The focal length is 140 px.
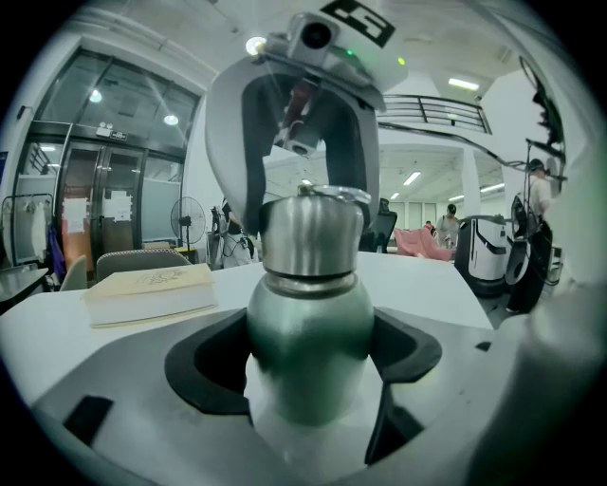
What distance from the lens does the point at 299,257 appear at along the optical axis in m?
0.063

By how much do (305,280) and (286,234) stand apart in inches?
0.91

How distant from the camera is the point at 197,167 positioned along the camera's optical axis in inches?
95.99

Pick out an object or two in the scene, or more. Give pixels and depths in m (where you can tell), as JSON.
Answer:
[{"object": "pale book", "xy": [152, 289]}, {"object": "steel travel cup", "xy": [309, 314], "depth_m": 0.061}]

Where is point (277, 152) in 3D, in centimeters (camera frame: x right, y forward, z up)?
(-62.6, 282.4, 195.5)

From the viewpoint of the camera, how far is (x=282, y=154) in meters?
2.793

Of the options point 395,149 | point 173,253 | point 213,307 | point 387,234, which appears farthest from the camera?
point 395,149

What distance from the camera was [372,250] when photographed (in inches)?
58.09

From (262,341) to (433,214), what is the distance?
5584mm

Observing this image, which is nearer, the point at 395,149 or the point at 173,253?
the point at 173,253

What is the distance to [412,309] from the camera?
16.6 centimetres

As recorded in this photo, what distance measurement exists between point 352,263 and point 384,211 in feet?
4.988

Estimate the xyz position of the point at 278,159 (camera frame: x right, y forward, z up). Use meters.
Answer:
(-0.594, 2.822, 1.756)

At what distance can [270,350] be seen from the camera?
0.206 ft

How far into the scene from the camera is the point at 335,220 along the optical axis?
61mm

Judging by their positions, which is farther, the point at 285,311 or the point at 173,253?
the point at 173,253

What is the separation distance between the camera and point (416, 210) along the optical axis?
3.895 m
